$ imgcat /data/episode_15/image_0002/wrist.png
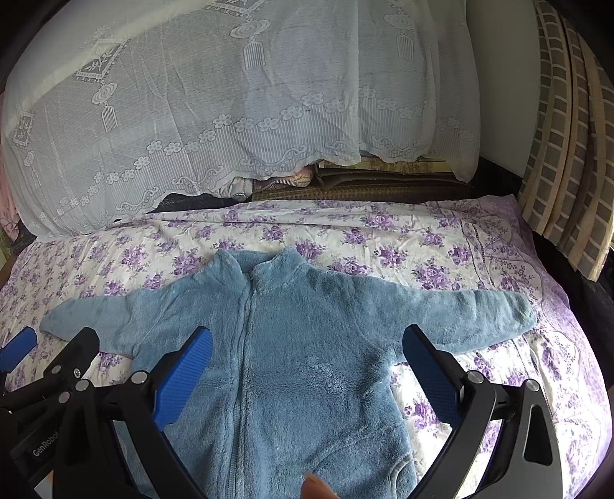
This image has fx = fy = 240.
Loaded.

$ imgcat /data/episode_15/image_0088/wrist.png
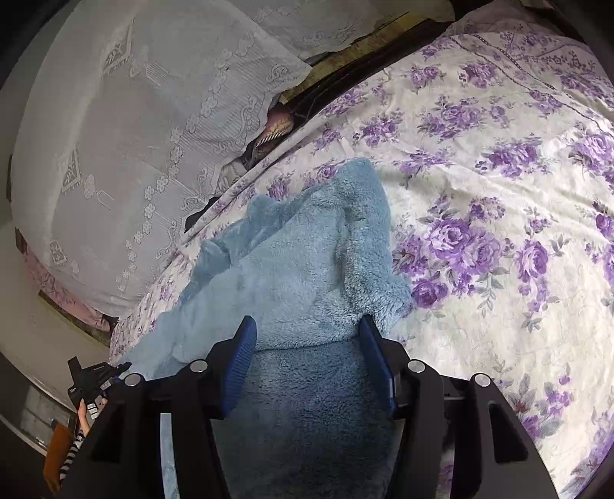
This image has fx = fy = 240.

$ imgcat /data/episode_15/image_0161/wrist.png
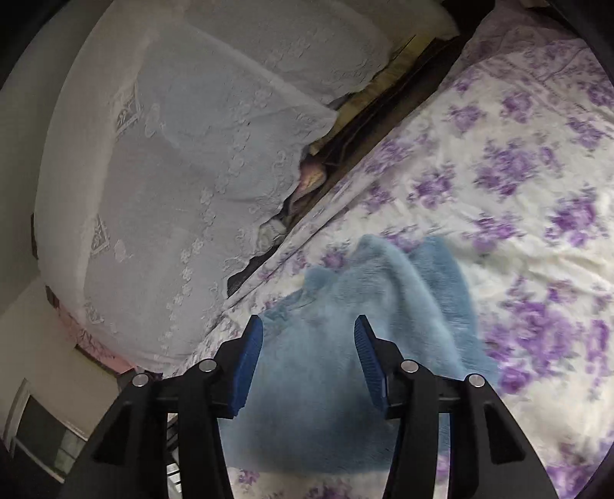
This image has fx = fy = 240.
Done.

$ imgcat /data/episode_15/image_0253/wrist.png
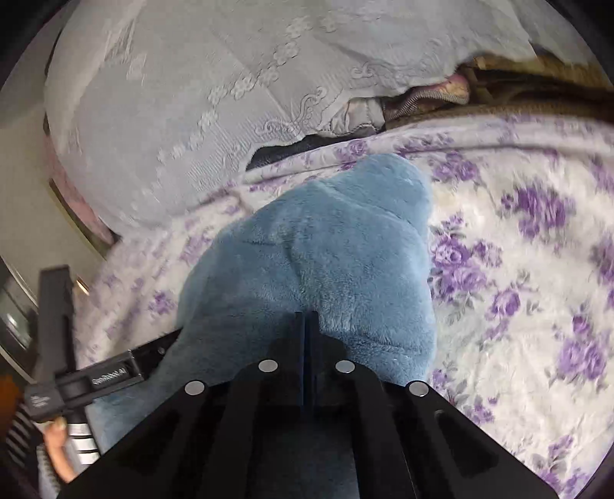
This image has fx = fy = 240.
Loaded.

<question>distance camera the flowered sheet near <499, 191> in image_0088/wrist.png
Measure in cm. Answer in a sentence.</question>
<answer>The flowered sheet near <499, 191> in image_0088/wrist.png sits 10.2 cm from the camera.</answer>
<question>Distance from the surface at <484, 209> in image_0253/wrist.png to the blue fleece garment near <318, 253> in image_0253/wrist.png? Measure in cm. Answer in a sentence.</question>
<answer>The blue fleece garment near <318, 253> in image_0253/wrist.png and the surface at <484, 209> in image_0253/wrist.png are 12.5 cm apart.</answer>
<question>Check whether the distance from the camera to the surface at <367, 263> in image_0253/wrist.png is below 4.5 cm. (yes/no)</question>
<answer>no</answer>
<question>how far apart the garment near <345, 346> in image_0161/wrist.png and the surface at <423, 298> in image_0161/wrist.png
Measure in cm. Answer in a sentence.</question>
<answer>The segment joining the garment near <345, 346> in image_0161/wrist.png and the surface at <423, 298> in image_0161/wrist.png has a length of 8.3 cm.</answer>
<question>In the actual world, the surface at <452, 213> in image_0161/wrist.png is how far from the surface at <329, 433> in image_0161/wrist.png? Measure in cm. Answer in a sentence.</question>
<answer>The distance from the surface at <452, 213> in image_0161/wrist.png to the surface at <329, 433> in image_0161/wrist.png is 22.1 cm.</answer>
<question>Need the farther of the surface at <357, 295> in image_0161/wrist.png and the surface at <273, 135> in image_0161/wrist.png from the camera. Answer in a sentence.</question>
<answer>Of the surface at <357, 295> in image_0161/wrist.png and the surface at <273, 135> in image_0161/wrist.png, the one farther from the camera is the surface at <273, 135> in image_0161/wrist.png.</answer>
